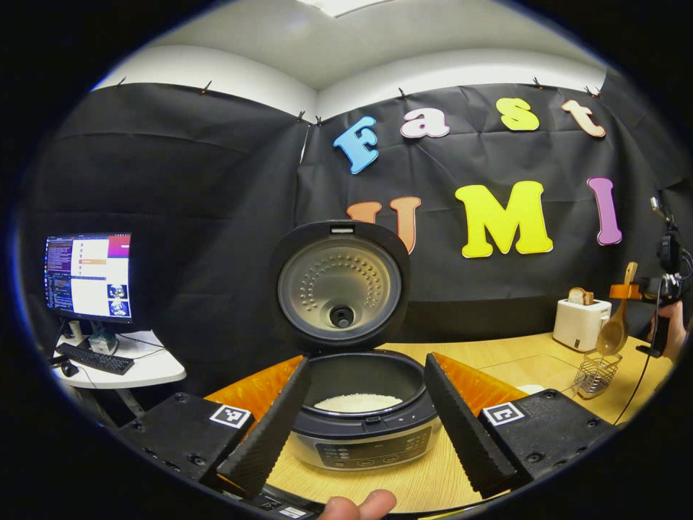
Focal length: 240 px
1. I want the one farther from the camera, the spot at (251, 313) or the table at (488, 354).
The spot at (251, 313)
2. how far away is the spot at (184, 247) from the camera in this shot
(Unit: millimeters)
745 mm
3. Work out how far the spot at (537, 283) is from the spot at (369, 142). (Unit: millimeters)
954 mm
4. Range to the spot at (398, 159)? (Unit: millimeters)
842 mm
